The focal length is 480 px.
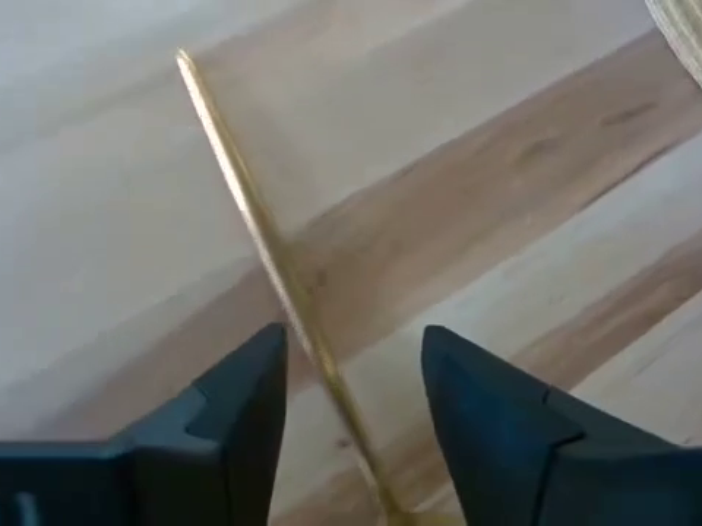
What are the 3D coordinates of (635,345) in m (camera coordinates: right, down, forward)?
(0.095, 0.028, 0.164)

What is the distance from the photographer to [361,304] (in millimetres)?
149

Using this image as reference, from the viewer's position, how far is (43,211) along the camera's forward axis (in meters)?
0.136

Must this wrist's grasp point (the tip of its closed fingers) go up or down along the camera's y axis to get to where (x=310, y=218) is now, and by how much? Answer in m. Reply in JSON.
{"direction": "up", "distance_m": 0.034}

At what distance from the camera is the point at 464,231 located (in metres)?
0.162

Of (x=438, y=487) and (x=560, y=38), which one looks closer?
(x=438, y=487)

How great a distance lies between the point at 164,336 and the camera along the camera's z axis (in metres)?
0.135

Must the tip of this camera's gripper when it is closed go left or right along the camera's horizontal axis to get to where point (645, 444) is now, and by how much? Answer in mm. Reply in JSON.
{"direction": "right", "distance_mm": 34}

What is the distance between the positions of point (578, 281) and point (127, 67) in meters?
0.168

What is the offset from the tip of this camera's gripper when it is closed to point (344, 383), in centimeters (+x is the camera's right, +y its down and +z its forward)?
(-0.5, 1.6, 3.2)

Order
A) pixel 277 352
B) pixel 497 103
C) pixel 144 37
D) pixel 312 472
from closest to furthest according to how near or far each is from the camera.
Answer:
pixel 277 352 → pixel 312 472 → pixel 144 37 → pixel 497 103

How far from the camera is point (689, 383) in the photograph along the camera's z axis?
16.4cm

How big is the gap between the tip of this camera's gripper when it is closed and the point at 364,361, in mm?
36

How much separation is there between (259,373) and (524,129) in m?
0.144

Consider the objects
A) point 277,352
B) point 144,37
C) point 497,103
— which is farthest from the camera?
point 497,103

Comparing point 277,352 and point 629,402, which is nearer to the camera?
point 277,352

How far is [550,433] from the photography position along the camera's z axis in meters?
0.063

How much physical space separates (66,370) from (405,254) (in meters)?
0.107

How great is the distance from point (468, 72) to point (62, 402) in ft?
0.569

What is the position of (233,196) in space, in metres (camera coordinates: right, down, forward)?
(-0.038, -0.021, 0.149)

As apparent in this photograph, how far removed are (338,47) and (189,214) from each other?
82mm

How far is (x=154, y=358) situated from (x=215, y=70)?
98 millimetres

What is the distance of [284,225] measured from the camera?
15.0cm

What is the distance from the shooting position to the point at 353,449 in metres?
0.138

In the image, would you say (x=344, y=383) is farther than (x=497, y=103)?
No

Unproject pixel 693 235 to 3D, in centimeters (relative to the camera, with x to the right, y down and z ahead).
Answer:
(12.4, -1.0, 17.9)

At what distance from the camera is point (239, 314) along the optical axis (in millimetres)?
141
